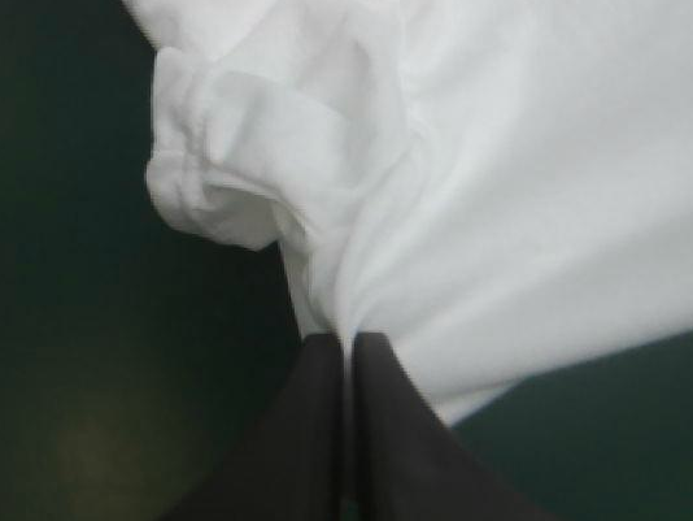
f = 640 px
The depth of point (x=18, y=398) is 22 cm.
Measured in 3D, the distance from point (x=59, y=24) to point (x=175, y=507) is 20 cm.
Of the pair point (x=222, y=439) and point (x=175, y=507), the one farther out is point (x=222, y=439).
From the viewpoint of this photo, point (x=39, y=486) is 22 cm away.
